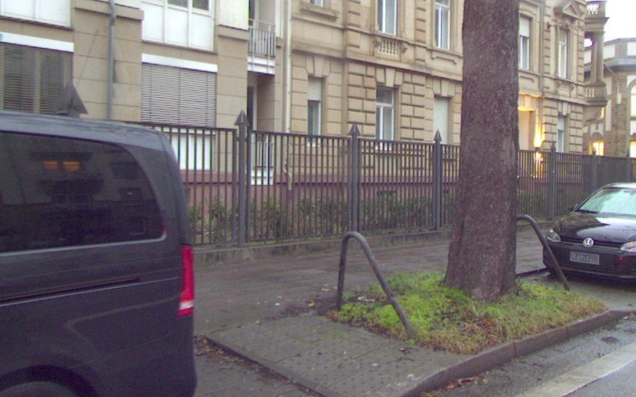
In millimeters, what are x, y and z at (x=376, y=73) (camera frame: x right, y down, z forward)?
(1863, -3811, 20580)

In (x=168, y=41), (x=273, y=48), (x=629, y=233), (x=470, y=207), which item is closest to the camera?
(x=470, y=207)

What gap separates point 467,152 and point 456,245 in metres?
1.01

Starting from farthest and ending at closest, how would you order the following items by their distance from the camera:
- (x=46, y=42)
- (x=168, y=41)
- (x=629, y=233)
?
(x=168, y=41), (x=46, y=42), (x=629, y=233)

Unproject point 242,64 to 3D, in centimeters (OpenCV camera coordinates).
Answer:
(-198, -339, 1714)

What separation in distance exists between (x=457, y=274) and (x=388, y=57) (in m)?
14.6

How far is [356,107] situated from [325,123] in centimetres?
123

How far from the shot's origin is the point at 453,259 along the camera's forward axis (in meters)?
7.16

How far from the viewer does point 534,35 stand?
27.9 meters

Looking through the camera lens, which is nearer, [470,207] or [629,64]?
[470,207]

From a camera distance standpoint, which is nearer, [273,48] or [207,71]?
[207,71]

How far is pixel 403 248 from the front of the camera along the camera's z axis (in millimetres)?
11760

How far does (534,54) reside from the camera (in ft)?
91.5

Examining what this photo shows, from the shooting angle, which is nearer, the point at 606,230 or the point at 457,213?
the point at 457,213

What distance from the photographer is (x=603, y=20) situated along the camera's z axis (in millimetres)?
30892

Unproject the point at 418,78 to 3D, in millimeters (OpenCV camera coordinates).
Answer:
(3405, -3923, 21988)

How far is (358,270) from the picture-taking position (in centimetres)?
917

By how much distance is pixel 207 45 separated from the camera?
16.6m

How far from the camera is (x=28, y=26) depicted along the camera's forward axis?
13.4 m

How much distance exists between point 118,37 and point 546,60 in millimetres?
20006

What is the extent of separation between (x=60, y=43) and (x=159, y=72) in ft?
7.91

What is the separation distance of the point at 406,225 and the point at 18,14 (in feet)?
29.7

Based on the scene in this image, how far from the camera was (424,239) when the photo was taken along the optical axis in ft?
42.6
